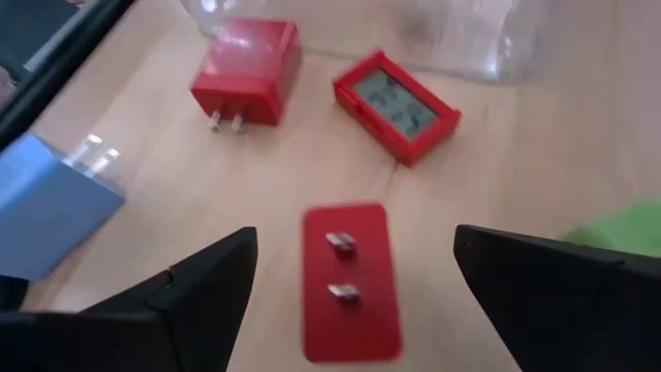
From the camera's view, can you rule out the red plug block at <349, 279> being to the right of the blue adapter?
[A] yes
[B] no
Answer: B
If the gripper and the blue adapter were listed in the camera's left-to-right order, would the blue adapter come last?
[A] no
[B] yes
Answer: A
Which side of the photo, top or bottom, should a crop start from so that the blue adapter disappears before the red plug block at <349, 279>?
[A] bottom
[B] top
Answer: B
